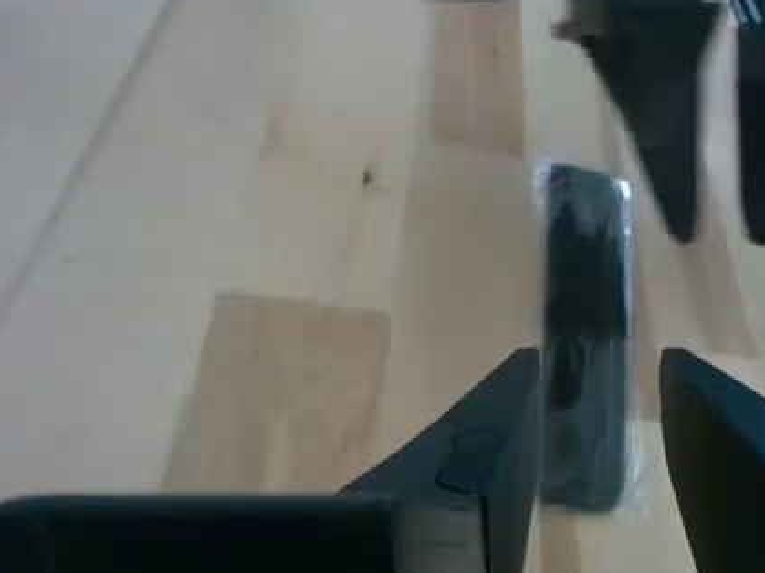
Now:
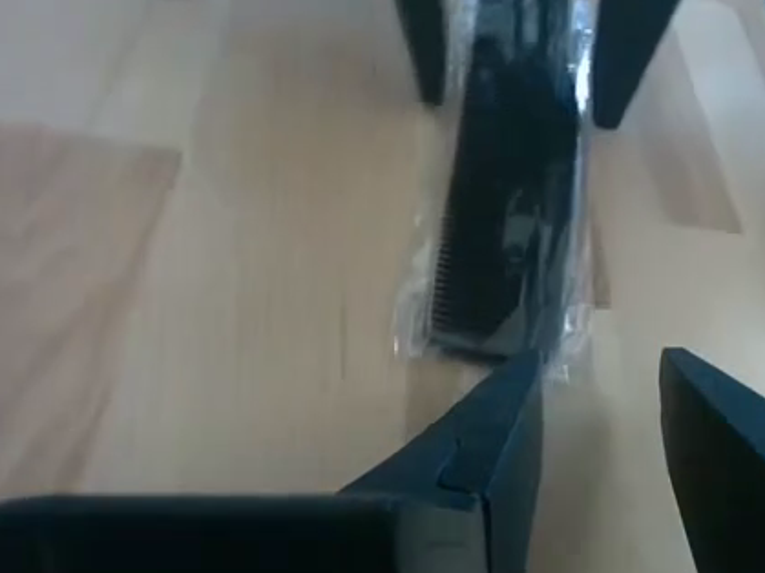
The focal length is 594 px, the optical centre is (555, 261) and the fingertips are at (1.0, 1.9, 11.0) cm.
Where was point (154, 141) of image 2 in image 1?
[372, 305]
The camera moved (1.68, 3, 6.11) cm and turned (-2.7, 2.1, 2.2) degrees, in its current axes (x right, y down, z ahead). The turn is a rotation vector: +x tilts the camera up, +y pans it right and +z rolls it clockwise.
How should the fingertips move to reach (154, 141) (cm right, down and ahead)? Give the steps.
Same point in image 1: (372, 305)
Lens distortion: small
Without the rotation = (372, 305) rotated by (2.7, -2.1, -2.2) degrees = (350, 285)
Shift in x = 350 - 154 = 196 px
Pixels from centre = 350 - 555 = -205 px
Depth = (focal length × move right - pixels from centre × move ahead) / shift = (594 × 1.68 - (-205) × 6.11) / 196 = (997.92 - (-1252.55)) / 196 = 2250.47 / 196 = 11.5 cm
Right of the camera ≈ -7.9 cm
Down from the camera ≈ -2.4 cm
From the fingertips = (right, down, depth) - fingertips = (-7.9, -2.4, 11.5) - (1.0, 1.9, 11.0) = (-8.9, -4.3, 0.5) cm
Between the fingers? no
